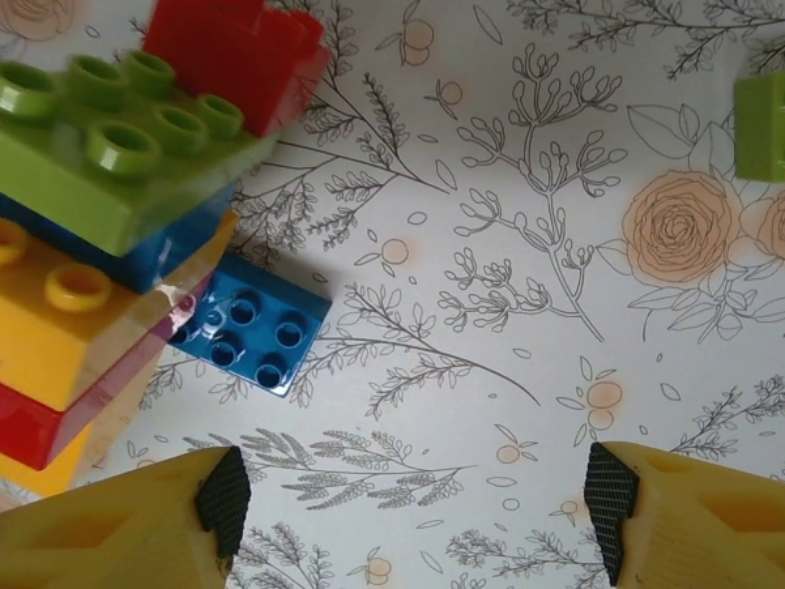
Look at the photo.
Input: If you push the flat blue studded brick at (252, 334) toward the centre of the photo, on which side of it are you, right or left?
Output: left
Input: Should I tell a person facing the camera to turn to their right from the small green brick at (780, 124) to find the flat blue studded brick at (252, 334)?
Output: yes
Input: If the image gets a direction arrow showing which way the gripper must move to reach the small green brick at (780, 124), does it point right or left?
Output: right
